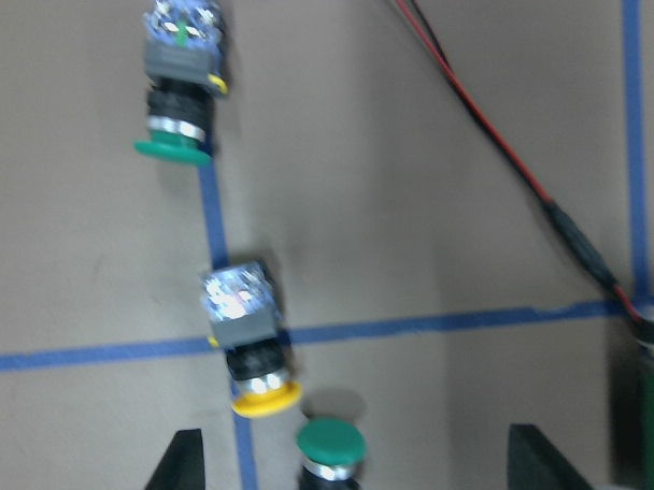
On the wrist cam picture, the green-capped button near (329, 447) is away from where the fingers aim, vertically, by 5.4cm down.
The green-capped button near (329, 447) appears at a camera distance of 26.5cm.
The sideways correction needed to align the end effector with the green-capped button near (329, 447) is 0.4cm to the left.
